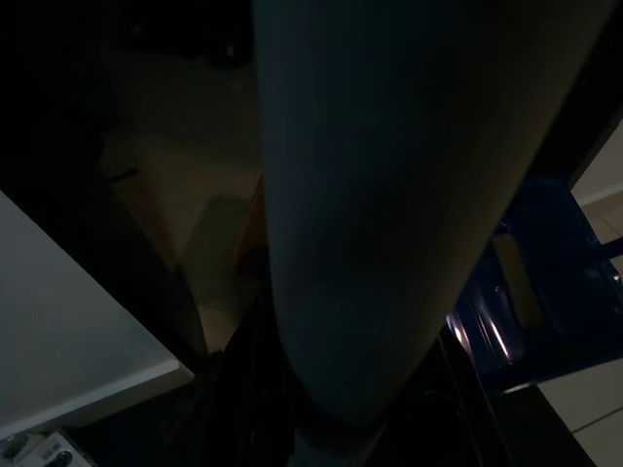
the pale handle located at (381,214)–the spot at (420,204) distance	0.005 meters
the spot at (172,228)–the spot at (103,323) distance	0.466 meters
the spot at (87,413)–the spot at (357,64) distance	0.786 meters
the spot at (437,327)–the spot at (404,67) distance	0.041 meters
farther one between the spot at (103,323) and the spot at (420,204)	the spot at (103,323)
